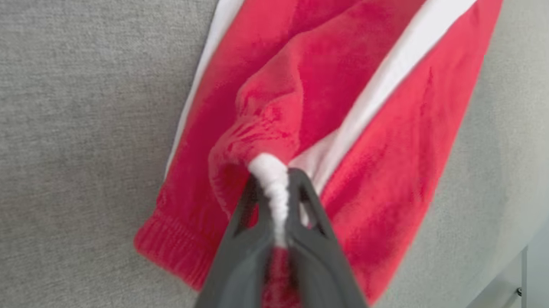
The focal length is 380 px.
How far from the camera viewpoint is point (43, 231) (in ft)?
0.449

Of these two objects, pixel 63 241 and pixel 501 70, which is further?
pixel 501 70

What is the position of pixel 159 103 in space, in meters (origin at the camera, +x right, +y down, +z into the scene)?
(-0.049, -0.022, 0.163)

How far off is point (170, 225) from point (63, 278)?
4.3 centimetres

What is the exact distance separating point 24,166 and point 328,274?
11.7 centimetres

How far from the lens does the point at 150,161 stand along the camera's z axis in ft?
0.526

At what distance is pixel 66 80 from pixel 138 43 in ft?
0.107

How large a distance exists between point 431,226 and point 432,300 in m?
0.072

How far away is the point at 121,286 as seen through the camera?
0.507 ft

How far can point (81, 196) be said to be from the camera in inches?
5.68

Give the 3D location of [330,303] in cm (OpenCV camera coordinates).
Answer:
(1.0, 2.6, 6.5)

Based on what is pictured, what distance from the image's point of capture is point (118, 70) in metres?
0.152

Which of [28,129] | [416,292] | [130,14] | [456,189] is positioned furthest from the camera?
[456,189]

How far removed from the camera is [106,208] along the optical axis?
15.0 centimetres

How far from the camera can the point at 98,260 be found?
0.487 ft

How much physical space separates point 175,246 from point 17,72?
86mm

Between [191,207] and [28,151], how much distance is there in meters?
0.062

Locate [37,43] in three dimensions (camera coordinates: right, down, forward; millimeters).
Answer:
(-85, -40, 134)

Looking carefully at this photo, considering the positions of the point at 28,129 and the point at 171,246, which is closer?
the point at 28,129

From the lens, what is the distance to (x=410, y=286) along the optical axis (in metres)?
0.315

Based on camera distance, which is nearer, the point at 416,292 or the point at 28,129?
the point at 28,129

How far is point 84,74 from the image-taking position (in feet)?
0.474

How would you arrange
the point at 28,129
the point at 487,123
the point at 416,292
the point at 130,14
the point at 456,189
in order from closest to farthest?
the point at 28,129, the point at 130,14, the point at 416,292, the point at 456,189, the point at 487,123
